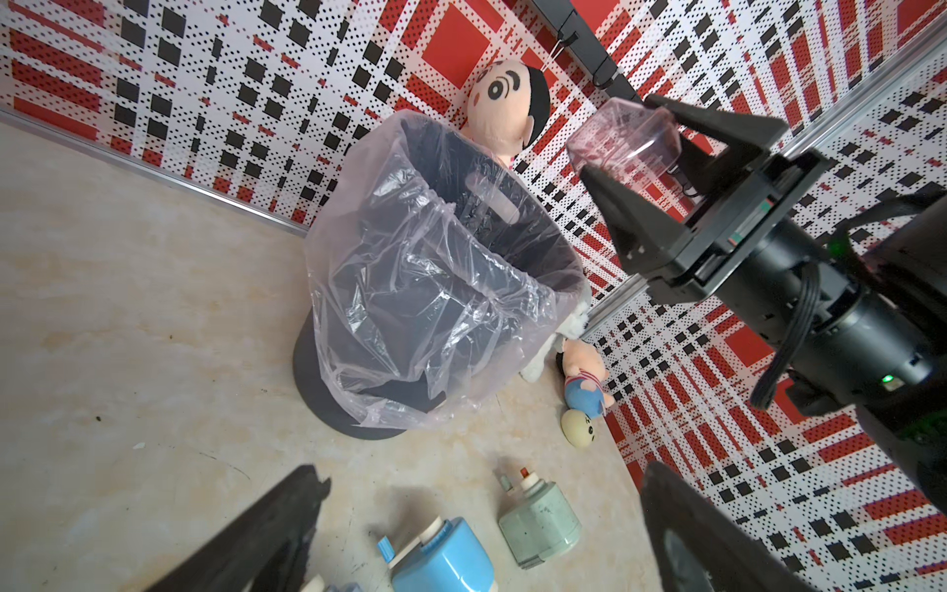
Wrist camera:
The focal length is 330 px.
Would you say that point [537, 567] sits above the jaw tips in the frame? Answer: No.
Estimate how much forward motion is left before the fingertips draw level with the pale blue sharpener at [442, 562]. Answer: Around 3.9 in.
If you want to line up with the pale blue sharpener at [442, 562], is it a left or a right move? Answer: Left.
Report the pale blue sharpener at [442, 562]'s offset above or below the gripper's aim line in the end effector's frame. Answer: Down by 9.5 in.
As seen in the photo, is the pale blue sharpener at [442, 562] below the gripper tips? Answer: Yes.
